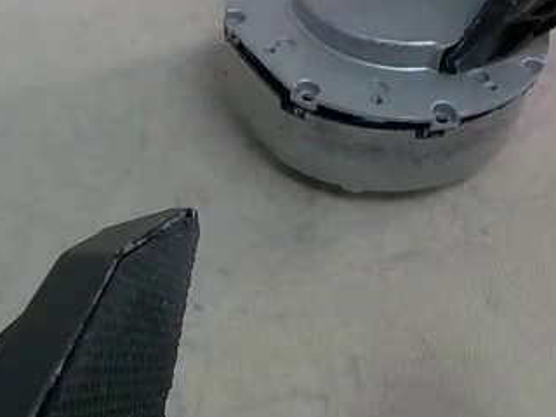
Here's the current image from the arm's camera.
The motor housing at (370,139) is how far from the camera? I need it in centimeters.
15.7 centimeters.

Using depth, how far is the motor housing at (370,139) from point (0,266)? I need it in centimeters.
8.7 centimeters.

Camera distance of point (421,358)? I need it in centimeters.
14.5 centimeters.

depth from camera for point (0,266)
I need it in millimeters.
158 millimeters.

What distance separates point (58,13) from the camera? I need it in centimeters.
21.3 centimeters.

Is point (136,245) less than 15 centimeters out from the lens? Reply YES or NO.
YES.

